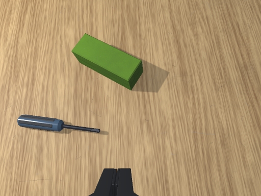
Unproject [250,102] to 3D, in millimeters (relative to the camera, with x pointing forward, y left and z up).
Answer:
(226, -147, -5)

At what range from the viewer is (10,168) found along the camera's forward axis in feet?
0.760

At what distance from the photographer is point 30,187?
221mm

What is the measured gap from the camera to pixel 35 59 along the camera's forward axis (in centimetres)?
28.2

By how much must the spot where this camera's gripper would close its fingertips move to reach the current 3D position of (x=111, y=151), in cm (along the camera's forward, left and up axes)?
(9.2, 1.4, -0.8)

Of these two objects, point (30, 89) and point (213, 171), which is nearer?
point (213, 171)

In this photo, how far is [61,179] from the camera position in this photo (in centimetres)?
22.1

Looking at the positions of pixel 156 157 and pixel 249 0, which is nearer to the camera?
pixel 156 157

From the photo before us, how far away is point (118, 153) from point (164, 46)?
15.9cm

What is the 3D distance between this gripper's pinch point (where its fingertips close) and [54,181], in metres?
0.128

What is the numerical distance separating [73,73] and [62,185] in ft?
0.483

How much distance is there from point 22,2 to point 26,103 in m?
0.193

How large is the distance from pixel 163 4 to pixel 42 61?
0.684 ft

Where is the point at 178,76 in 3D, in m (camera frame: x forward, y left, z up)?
(0.247, -0.065, 0.029)

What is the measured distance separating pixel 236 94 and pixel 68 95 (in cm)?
22.1

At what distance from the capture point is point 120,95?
0.812 feet

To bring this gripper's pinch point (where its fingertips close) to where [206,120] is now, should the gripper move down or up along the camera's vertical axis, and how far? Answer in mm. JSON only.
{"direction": "up", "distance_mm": 30}

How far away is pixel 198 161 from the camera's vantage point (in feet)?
0.691

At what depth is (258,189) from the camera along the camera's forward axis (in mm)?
195

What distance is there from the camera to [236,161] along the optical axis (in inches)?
8.12

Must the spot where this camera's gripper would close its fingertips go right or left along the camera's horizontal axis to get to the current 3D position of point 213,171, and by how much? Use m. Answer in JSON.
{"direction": "right", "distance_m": 0.102}

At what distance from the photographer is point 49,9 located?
313mm

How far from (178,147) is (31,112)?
0.660ft

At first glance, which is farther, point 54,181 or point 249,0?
point 249,0

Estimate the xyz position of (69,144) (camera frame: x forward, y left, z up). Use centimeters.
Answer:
(23.3, 7.7, -6.0)
